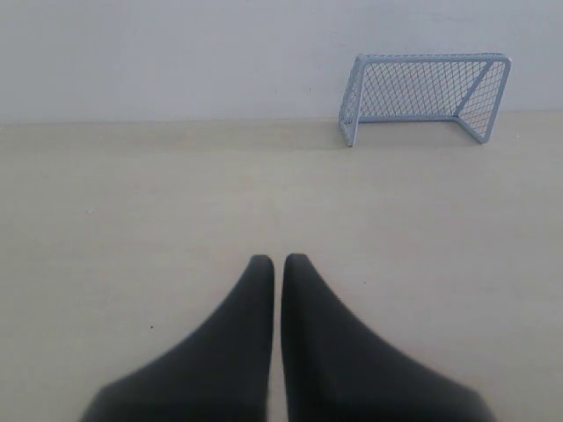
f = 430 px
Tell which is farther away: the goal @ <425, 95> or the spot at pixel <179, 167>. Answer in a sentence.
Of the pair the goal @ <425, 95> and the spot at pixel <179, 167>, the one farther out is the goal @ <425, 95>.
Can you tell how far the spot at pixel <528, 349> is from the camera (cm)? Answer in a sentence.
Along the camera's viewing axis, the spot at pixel <528, 349> is 32.8 centimeters out.
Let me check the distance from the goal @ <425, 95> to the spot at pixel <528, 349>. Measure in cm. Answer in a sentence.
The actual distance between the goal @ <425, 95> and the spot at pixel <528, 349> is close to 43.5 centimeters.
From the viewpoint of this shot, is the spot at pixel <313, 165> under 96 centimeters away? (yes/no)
yes
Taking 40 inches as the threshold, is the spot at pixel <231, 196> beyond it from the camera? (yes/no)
no
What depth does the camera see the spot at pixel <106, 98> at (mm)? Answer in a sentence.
Relative to the camera, the spot at pixel <106, 98> sits at a depth of 647 millimeters.
